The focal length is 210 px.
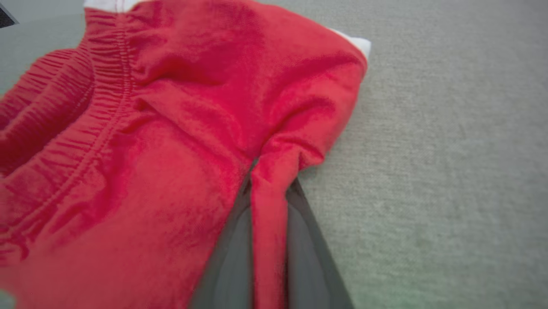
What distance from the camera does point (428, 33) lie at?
15.1 cm

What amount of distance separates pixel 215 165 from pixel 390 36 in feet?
0.512

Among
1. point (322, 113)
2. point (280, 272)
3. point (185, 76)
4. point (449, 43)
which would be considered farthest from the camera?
point (449, 43)

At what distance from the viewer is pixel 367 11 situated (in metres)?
0.180

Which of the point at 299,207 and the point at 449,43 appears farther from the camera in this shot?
the point at 449,43

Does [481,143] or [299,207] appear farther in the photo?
[481,143]

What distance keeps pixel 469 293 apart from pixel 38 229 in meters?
0.163

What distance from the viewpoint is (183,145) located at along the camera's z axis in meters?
0.097

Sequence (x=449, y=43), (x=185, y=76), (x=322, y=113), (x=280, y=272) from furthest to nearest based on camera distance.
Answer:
(x=449, y=43) → (x=185, y=76) → (x=322, y=113) → (x=280, y=272)

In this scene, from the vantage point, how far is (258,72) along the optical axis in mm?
90

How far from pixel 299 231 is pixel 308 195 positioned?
2.5cm

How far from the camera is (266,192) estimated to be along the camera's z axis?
0.071 metres

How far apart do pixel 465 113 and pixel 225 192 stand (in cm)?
12.6

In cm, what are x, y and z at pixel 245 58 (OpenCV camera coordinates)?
(-1.2, -4.2, 9.3)

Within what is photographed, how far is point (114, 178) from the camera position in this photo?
9.2 centimetres

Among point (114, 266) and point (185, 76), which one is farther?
point (185, 76)

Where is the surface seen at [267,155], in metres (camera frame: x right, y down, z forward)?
(-0.002, 0.001, 0.083)

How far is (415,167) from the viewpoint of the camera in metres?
0.090

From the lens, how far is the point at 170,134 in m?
0.101

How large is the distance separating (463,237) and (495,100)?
0.284 ft

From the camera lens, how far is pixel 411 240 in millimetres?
75

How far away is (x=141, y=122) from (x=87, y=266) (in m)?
0.065

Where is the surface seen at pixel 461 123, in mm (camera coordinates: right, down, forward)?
(95, -14, 101)
